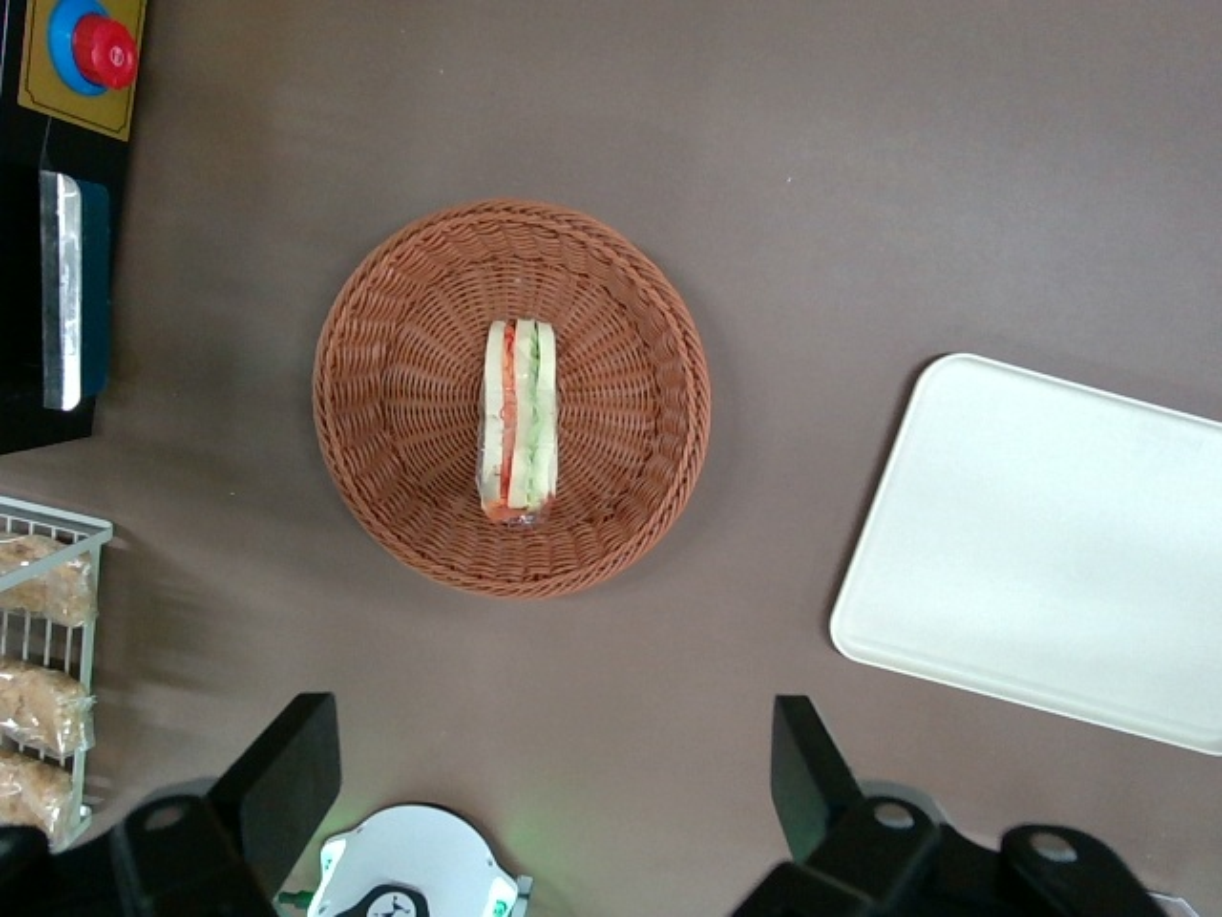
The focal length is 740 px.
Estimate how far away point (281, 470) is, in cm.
62.0
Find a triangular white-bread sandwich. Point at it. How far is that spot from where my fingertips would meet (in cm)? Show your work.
Where the fingertips would meet: at (561, 705), depth ≈ 16.3 cm
Triangular white-bread sandwich: at (520, 459), depth ≈ 49.7 cm
Forward = object depth - fingertip depth = 49.7 - 16.3 = 33.4 cm
Right of the fingertips ≈ -5.2 cm
Down from the fingertips ≈ -5.8 cm
Distance = √(forward² + right² + down²) = √(33.4² + (-5.2)² + (-5.8)²) = 34.3 cm
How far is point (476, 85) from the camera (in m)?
0.54
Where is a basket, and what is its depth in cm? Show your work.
Location: (405, 333)
Edge pixels: (511, 201), (511, 597)
Size in the image = 597 - 201 = 396 px
True size ≈ 29.0 cm
Distance = focal length · true size / size in the image = 740 · 29.0 / 396 = 54.2 cm
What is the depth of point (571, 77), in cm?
53.8
